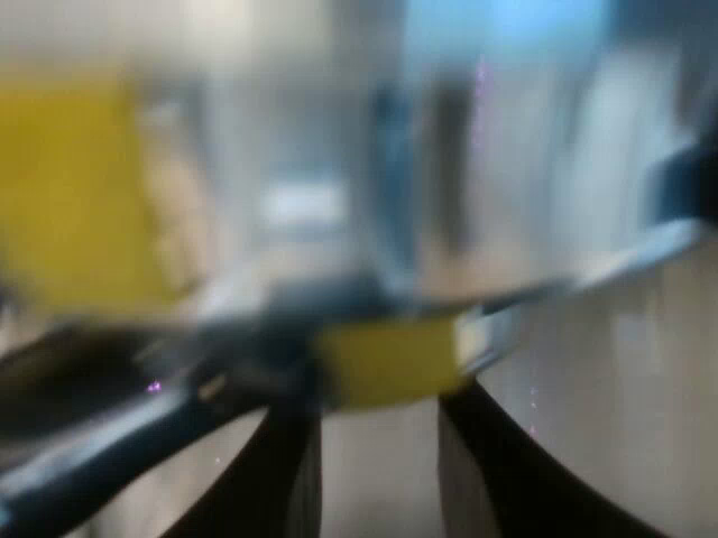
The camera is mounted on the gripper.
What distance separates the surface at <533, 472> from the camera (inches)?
Estimated at 3.1 in.
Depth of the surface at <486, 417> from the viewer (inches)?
About 3.6 in from the camera.
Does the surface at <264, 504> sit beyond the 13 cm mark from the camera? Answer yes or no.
No.
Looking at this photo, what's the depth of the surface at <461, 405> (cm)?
9.5 cm, roughly.
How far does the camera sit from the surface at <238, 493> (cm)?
Depth: 7.9 cm.
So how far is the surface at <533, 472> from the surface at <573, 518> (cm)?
Looks like 0.9 cm.
